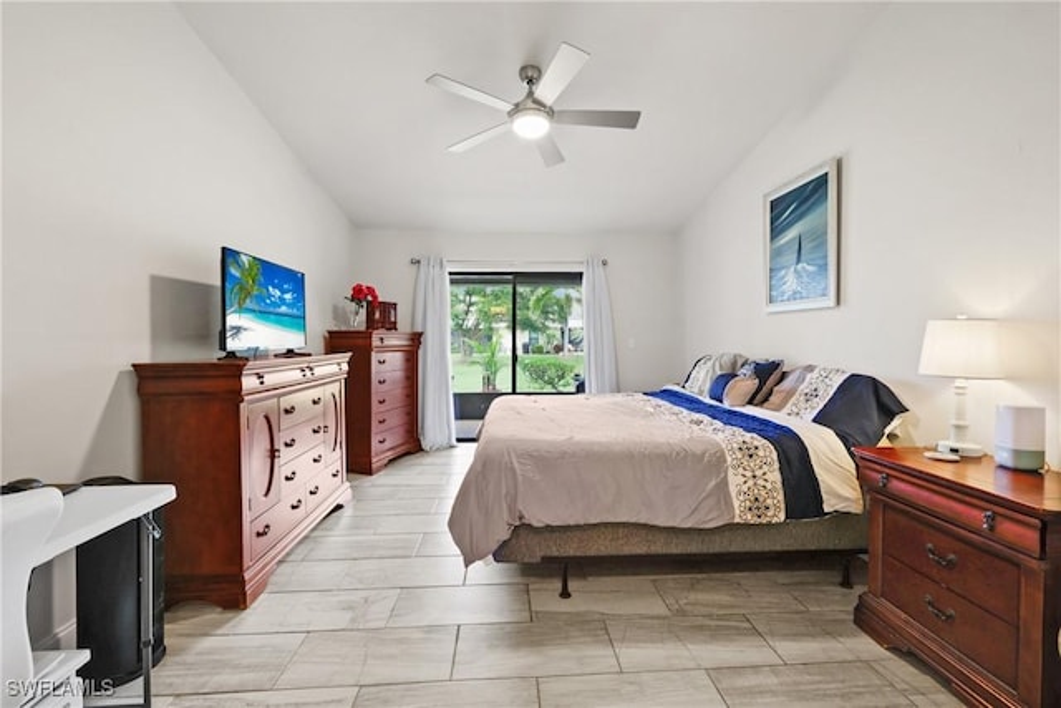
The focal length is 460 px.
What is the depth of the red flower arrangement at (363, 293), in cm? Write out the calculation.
Endpoints: (346, 297), (379, 297)
Actual size ≈ 31.8 cm
Size in the image = 379 − 346 = 33 px
Depth = focal length × actual size ÷ size in the image = 460 × 31.8 ÷ 33 = 443.3 cm
